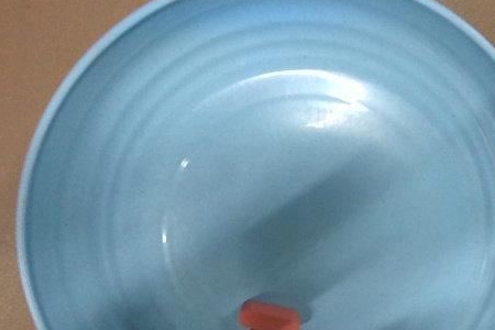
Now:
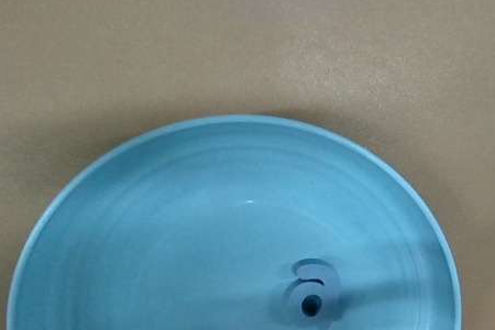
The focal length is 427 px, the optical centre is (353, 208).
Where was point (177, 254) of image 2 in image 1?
[194, 204]
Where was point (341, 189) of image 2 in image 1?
[343, 48]
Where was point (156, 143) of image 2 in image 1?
[102, 70]
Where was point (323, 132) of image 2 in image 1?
out of view
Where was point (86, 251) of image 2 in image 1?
[93, 236]
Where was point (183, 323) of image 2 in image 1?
[236, 280]
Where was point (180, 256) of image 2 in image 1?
[199, 205]
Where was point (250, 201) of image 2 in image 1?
[246, 109]
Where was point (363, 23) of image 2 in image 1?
out of view
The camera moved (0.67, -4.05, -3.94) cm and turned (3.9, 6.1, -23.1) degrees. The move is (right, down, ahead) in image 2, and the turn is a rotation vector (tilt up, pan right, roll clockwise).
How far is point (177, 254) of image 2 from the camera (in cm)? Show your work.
In image 1: (194, 204)
Lens distortion: small
Corrected for the turn = (194, 204) rotated by (-3.9, -6.1, 23.1) degrees = (151, 159)
Shift in y = 159 - 254 = -95 px
Pixels from centre = 159 - 208 = -49 px
Depth = (focal length * move down - pixels from centre * move ahead) / shift = (427 * (-4.05) - (-49) * (-3.94)) / (-95) = (-1729.35 - 193.06) / (-95) = -1922.41 / (-95) = 20.2 cm
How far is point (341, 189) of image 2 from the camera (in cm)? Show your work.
In image 1: (343, 48)
Lens distortion: small
Corrected for the turn = (343, 48) rotated by (-3.9, -6.1, 23.1) degrees = (356, 79)
Shift in y = 79 - 189 = -110 px
Pixels from centre = 79 - 208 = -129 px
Depth = (focal length * move down - pixels from centre * move ahead) / shift = (427 * (-4.05) - (-129) * (-3.94)) / (-110) = (-1729.35 - 508.26) / (-110) = -2237.61 / (-110) = 20.3 cm
